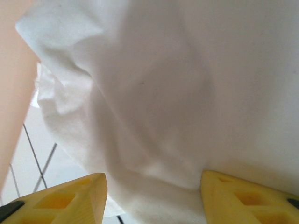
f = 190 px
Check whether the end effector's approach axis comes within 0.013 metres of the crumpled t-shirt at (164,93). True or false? False.
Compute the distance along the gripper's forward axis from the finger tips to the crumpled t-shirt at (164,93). About 0.04 metres.
